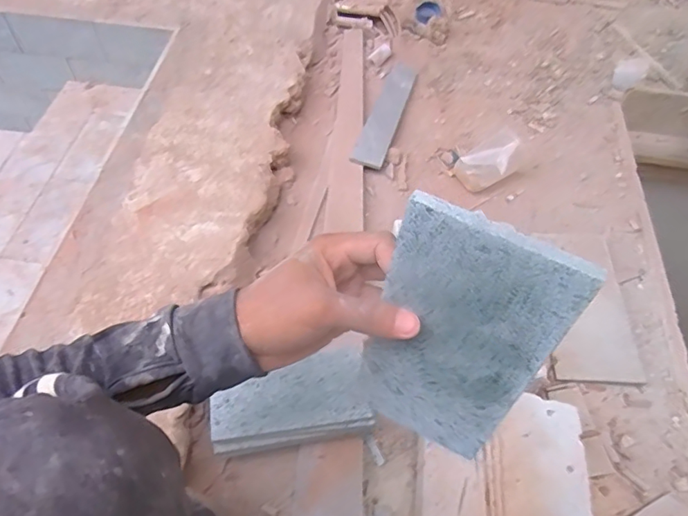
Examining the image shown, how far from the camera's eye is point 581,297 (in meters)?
0.245

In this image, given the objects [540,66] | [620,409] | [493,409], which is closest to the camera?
[493,409]

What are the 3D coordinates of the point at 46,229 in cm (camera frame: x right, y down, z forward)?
(-58.6, -5.5, 101.1)

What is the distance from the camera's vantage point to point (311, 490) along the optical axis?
2.168 feet

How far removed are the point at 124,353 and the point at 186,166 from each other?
63.1 centimetres

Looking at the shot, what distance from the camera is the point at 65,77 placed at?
1285 mm

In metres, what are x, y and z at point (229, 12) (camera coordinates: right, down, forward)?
(-0.260, -0.558, 1.167)

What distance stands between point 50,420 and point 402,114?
0.996m

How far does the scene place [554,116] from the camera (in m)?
1.114

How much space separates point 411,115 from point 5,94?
3.540ft

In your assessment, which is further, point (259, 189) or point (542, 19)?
point (542, 19)

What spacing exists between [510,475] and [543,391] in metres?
0.179

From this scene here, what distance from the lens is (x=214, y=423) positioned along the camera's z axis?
641 millimetres

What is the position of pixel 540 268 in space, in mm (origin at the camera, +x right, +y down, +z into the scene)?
(94, 5, 246)

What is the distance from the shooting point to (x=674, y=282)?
5.836 feet

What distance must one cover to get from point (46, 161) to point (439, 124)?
0.851m

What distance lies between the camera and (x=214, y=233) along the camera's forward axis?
80.7 centimetres

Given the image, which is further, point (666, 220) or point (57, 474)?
point (666, 220)

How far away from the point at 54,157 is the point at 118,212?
42.1 centimetres

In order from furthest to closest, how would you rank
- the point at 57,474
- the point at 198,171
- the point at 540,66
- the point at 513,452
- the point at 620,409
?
the point at 540,66 > the point at 198,171 > the point at 620,409 > the point at 513,452 > the point at 57,474

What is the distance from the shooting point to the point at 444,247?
267 mm

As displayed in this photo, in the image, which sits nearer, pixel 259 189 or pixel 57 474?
pixel 57 474

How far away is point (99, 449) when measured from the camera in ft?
0.632
